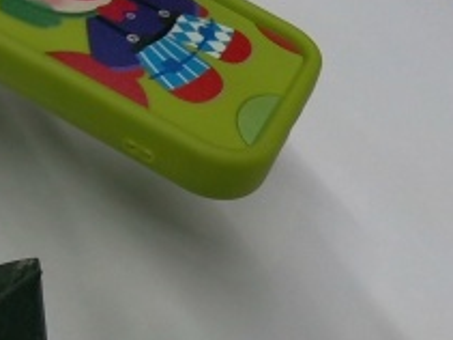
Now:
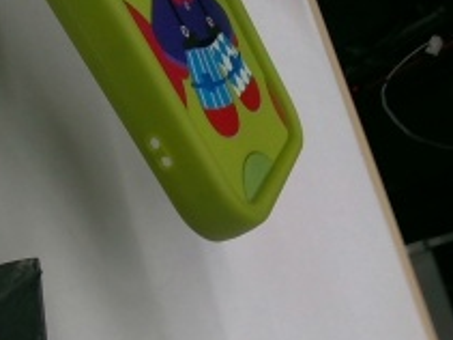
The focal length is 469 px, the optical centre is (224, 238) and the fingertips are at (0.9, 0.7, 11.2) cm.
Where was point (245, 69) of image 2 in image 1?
[223, 30]
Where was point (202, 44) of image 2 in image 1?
[158, 37]
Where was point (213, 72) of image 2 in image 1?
[177, 53]
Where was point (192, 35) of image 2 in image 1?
[142, 36]
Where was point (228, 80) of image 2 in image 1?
[200, 51]
